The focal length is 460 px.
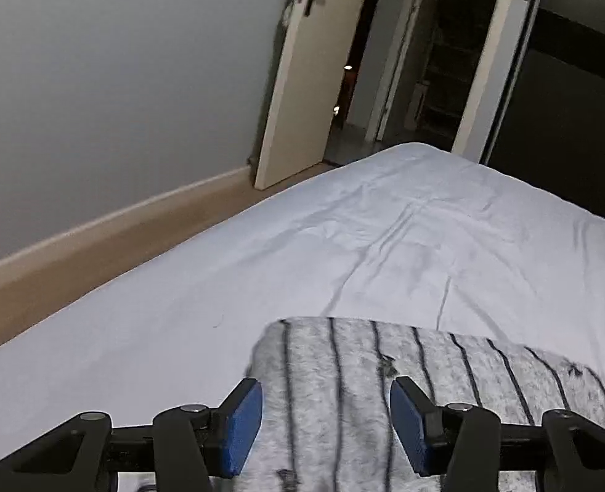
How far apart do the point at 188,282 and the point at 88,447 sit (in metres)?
0.427

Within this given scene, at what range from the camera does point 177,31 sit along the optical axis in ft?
4.387

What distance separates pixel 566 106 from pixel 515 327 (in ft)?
6.596

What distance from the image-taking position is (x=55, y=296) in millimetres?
1210

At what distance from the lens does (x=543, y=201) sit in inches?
48.43

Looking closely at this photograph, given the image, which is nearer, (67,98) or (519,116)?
(67,98)

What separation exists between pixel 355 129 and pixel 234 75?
1975mm

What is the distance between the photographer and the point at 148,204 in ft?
5.118

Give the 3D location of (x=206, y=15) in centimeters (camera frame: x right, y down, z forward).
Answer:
(-33.6, -78.6, 141.1)

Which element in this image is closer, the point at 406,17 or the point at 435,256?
the point at 435,256

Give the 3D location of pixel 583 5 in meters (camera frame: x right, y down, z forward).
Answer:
(1.415, -1.281, 1.821)

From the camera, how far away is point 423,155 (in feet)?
4.469

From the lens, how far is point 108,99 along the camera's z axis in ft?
4.004

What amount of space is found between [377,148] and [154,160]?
224.6 centimetres

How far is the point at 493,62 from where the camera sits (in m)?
2.075

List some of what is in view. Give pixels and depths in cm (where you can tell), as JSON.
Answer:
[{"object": "grey striped garment", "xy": [376, 410]}, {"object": "bed", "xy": [387, 236], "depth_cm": 72.0}]

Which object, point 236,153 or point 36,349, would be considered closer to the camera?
point 36,349

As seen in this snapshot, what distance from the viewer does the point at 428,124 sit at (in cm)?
395.7
